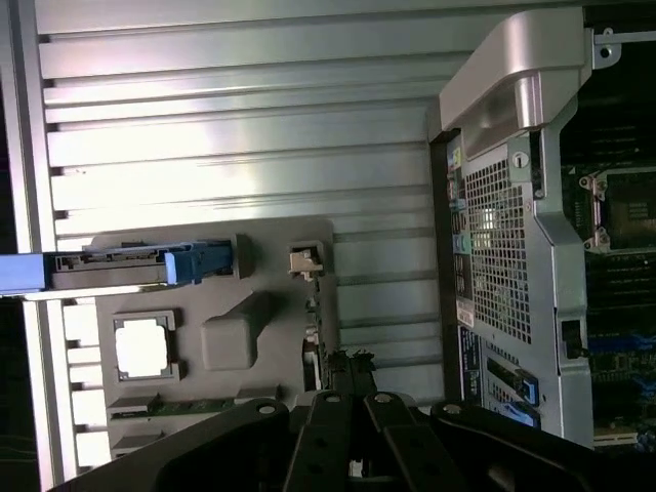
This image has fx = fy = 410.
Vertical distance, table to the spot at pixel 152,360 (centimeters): 2.2
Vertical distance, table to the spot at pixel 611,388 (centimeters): 1.5
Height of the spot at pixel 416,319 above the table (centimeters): 0.0
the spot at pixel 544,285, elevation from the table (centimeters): 15.7
